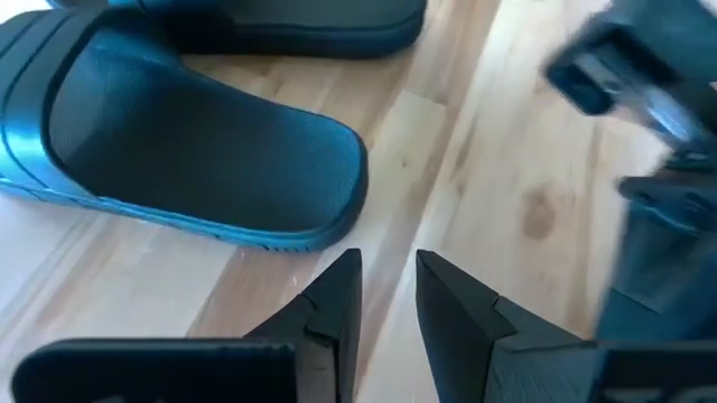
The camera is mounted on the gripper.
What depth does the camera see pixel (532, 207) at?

It's about 22.0 cm away.

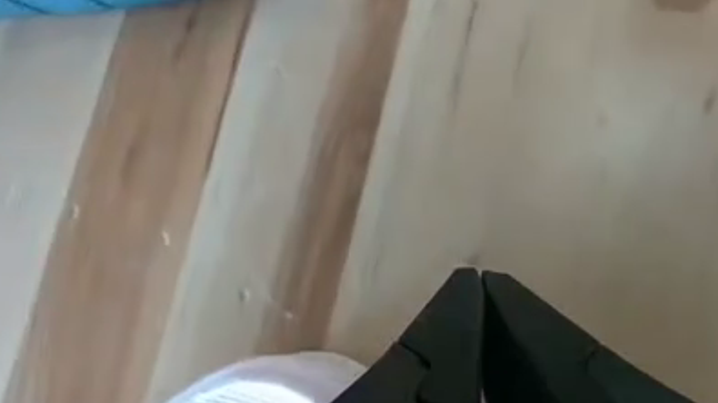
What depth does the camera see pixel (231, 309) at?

It's about 15.0 cm away.

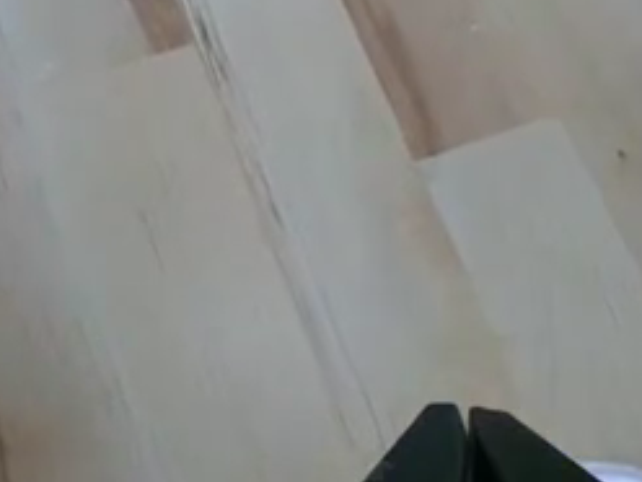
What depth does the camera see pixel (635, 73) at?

It's about 23.8 cm away.

